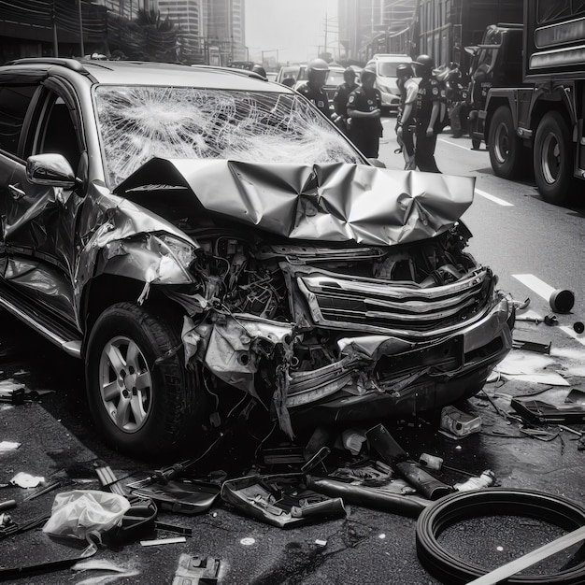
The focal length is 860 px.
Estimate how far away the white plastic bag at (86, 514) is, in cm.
347.1
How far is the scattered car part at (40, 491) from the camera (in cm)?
383.6
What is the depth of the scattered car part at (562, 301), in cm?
691.4
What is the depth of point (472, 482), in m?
3.938
